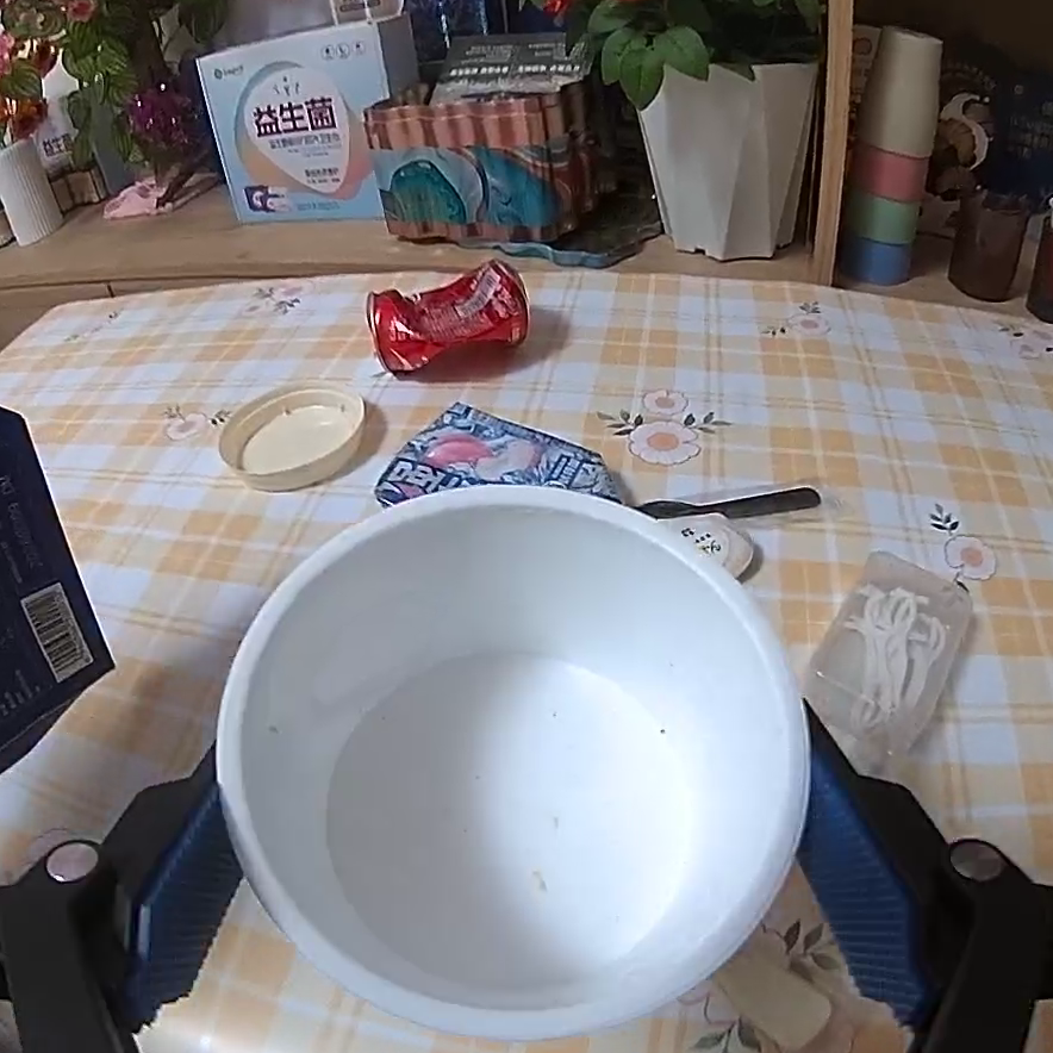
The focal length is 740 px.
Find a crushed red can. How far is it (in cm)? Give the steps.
Pixel: (474, 311)
Edges: (373, 335), (527, 298)
Size in the image = √((527 - 373)² + (335 - 298)²) = 158 px
Physical size ≈ 9.8 cm
Distance = focal length × physical size / size in the image = 740 × 9.8 / 158 = 45.9 cm
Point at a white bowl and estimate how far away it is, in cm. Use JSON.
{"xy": [513, 741], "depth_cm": 13.0}
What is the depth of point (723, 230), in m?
0.604
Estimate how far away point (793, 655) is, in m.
0.293
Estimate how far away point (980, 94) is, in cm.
54.1
